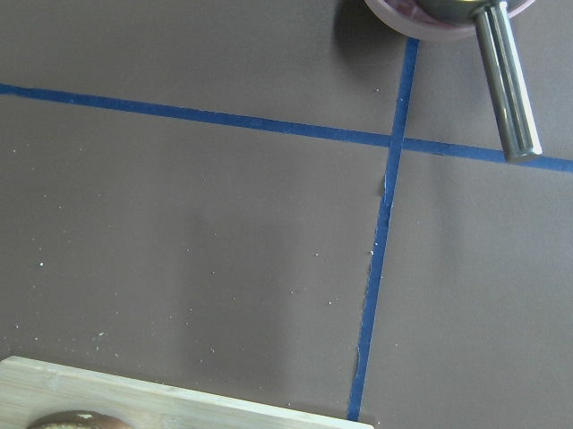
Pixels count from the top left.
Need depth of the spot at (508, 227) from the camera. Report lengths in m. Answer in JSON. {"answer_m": 0.344}
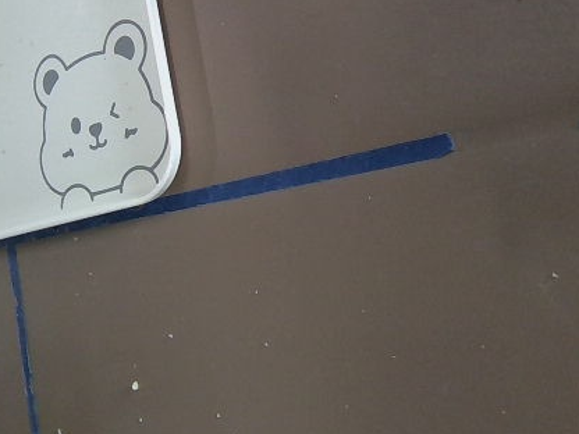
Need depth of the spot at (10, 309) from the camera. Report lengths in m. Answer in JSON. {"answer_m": 0.459}
